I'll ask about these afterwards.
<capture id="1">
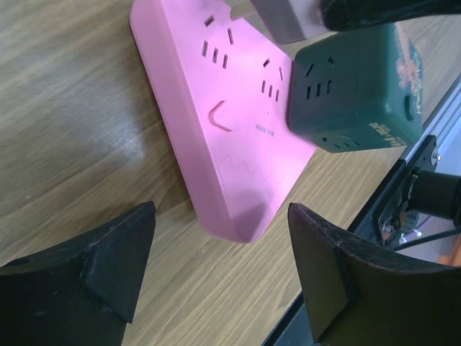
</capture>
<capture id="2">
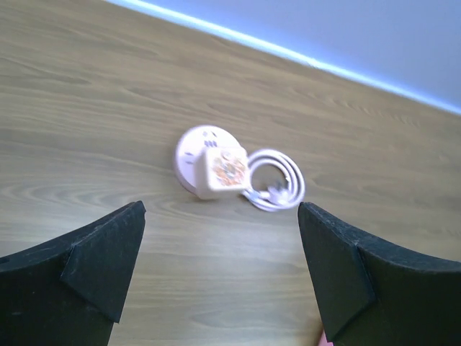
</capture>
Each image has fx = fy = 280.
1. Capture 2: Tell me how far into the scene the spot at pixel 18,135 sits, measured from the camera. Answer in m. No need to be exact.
0.35 meters from the camera.
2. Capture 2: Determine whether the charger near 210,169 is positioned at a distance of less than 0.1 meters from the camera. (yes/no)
No
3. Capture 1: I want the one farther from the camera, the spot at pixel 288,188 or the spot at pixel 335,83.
The spot at pixel 288,188.
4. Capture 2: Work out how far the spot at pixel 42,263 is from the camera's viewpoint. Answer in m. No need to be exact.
0.07 meters.
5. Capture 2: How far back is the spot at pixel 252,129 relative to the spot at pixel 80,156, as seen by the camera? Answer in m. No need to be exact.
0.10 meters behind.
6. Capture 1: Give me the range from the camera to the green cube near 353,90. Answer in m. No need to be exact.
0.14 meters from the camera.
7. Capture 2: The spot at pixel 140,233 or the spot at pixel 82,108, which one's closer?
The spot at pixel 140,233 is nearer the lens.
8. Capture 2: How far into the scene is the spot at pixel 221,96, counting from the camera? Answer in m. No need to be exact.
It's about 0.47 meters away.
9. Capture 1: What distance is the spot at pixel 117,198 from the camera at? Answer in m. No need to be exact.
Looks like 0.15 meters.
